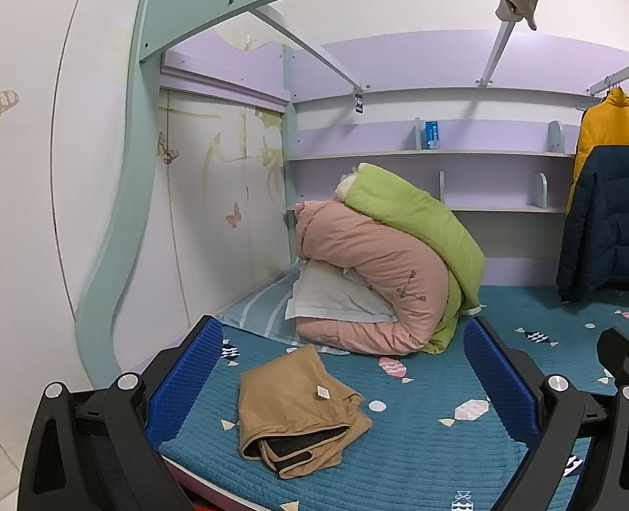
Work out how far the folded tan pants at <294, 414> is from the camera's viewpoint. [cm] Answer: Approx. 57 centimeters
The bed at <442, 483> — depth? [cm] Answer: Approx. 43 centimeters
Estimate the distance between the camera and the surface at <505, 13>. [cm] Answer: Approx. 39 centimeters
Which object has the greater depth, the surface at <252, 399> or the surface at <162, 237>? Answer: The surface at <162, 237>
Say the depth of the surface at <415, 297>. [cm] Answer: Approx. 84 centimeters
What's the distance to the surface at <462, 194> from the camera position? [cm] Answer: Approx. 121 centimeters
